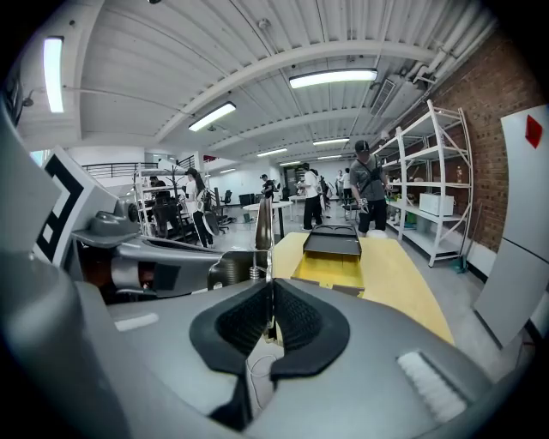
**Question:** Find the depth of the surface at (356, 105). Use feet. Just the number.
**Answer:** 19.8

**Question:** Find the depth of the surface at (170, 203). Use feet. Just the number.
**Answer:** 19.7

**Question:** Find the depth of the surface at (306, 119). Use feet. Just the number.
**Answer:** 25.2

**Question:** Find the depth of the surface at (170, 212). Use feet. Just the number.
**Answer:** 19.9

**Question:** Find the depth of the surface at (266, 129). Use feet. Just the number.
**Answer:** 29.0

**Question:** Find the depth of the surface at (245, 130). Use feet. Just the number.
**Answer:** 30.3

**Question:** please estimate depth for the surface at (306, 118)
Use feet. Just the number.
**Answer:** 25.2

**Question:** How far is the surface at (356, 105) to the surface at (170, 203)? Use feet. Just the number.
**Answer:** 41.9

